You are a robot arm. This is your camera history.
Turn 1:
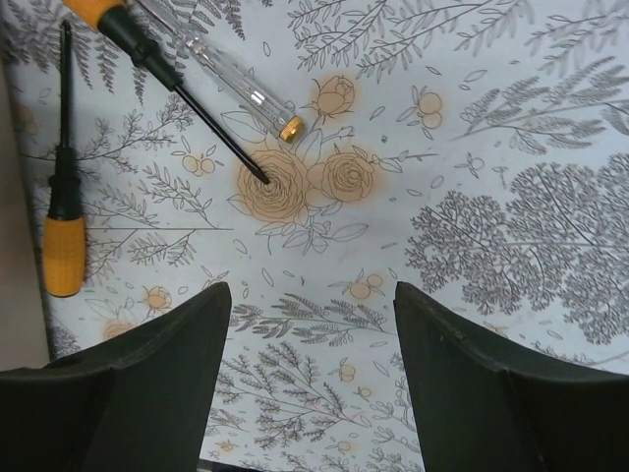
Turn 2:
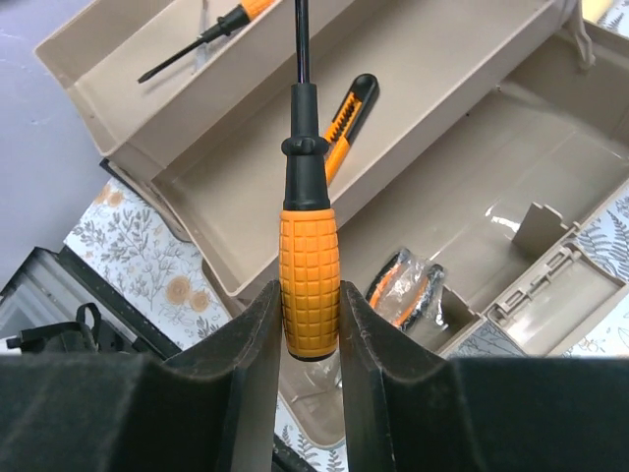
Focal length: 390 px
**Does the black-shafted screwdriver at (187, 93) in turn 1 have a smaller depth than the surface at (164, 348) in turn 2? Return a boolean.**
True

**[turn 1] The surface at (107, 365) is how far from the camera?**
Roughly 6.8 centimeters

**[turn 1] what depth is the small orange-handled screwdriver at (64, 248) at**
Roughly 23.2 centimeters

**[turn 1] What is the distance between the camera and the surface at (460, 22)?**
Roughly 16.3 centimeters

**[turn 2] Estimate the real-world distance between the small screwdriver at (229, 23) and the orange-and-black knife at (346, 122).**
Roughly 13.2 centimeters

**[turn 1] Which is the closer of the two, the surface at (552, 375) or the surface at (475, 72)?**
The surface at (552, 375)

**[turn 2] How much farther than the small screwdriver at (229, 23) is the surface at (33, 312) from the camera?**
Roughly 26.9 centimeters

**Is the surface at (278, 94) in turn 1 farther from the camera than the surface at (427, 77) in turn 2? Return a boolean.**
False

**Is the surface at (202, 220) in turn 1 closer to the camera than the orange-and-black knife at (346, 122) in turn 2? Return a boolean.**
True

